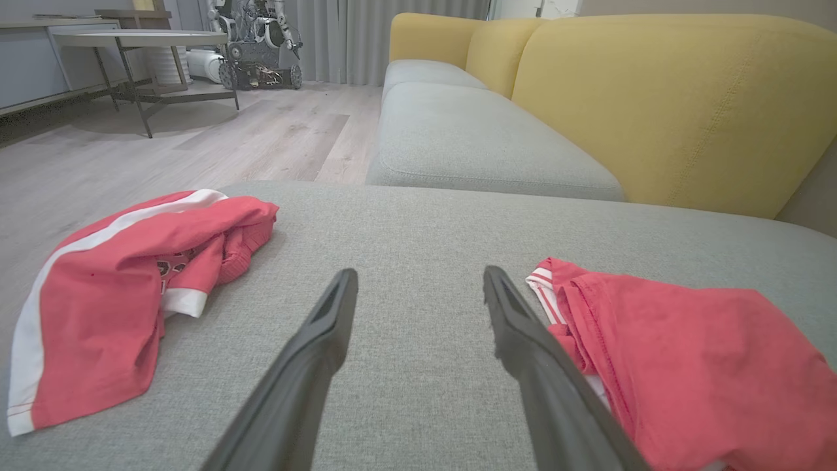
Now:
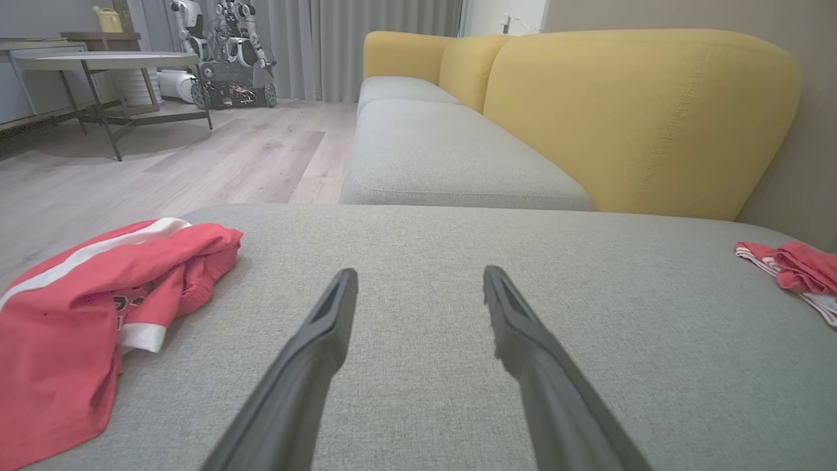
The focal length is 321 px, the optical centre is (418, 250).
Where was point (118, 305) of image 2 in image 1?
[161, 269]
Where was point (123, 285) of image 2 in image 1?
[166, 250]
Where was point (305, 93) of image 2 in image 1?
[329, 76]
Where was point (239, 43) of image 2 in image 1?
[267, 23]
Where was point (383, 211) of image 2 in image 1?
[413, 193]
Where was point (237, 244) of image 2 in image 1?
[273, 218]
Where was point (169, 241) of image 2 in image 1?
[209, 210]
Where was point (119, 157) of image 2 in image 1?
[149, 134]
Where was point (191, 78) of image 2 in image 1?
[219, 58]
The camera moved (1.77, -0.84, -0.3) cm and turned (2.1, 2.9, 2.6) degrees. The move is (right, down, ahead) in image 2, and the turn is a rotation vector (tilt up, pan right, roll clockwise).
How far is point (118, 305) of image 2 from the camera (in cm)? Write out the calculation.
Same point in image 1: (161, 269)
Lens distortion: too large to triangulate
Depth by eye ~ 23.0 cm
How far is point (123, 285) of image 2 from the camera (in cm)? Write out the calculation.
Same point in image 1: (166, 250)
Lens distortion: too large to triangulate
Depth by eye ~ 22.2 cm
